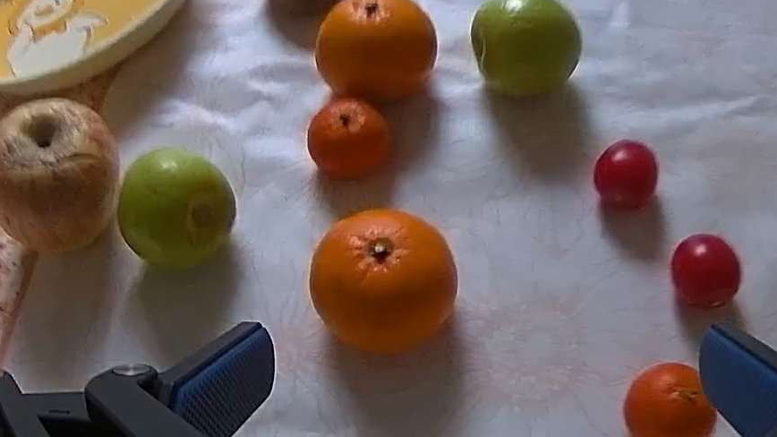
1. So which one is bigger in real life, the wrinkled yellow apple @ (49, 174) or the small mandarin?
wrinkled yellow apple
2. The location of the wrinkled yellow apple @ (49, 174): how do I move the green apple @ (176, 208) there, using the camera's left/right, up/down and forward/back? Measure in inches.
left 2.4, up 0.5, back 0.4
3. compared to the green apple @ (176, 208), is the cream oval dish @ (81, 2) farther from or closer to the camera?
farther
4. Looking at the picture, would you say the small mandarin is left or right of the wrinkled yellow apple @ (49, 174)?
right
